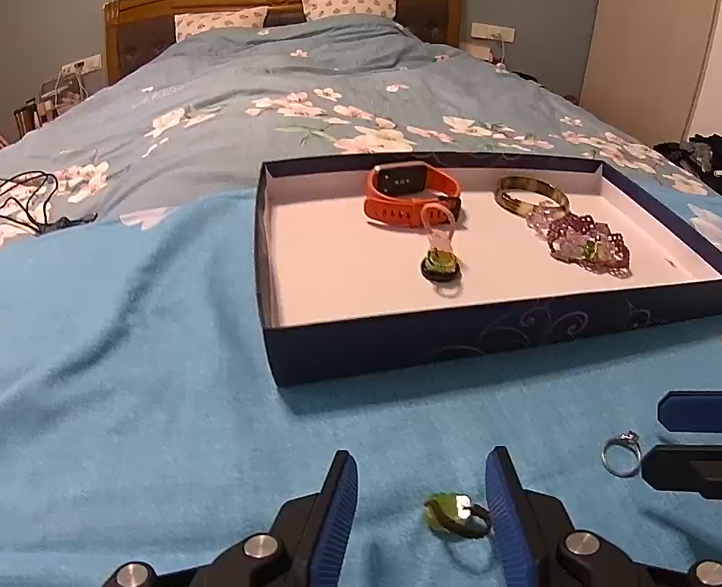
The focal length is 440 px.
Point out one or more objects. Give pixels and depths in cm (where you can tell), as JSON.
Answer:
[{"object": "dark band", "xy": [455, 515]}, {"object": "brass-coloured bangle", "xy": [531, 195]}, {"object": "orange smartwatch", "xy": [410, 193]}, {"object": "white floor", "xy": [506, 266], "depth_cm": 25.9}, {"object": "light blue fleece blanket", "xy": [91, 403], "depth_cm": 17.3}, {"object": "small green-and-black ring", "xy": [440, 265]}]

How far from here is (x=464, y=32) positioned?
6.847ft

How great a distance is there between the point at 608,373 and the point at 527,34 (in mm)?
2594

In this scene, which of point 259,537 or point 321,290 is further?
point 321,290

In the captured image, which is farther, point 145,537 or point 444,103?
point 444,103

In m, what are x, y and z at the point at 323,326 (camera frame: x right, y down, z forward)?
(-0.014, 0.012, 0.169)

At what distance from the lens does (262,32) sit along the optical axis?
1688 millimetres

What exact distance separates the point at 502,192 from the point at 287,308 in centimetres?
19.5

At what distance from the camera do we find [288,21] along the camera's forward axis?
181.0cm

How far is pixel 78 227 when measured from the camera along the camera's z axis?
313 mm

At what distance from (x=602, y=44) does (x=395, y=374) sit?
9.043 ft

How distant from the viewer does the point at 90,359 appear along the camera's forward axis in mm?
191

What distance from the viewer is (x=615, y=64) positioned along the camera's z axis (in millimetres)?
1966

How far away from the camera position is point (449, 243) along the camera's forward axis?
0.26 meters

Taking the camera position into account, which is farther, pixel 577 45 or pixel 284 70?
pixel 577 45

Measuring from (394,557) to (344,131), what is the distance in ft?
1.88

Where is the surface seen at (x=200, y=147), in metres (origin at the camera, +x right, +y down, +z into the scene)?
(-0.222, -0.204, 0.560)

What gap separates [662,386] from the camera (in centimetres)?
18.1
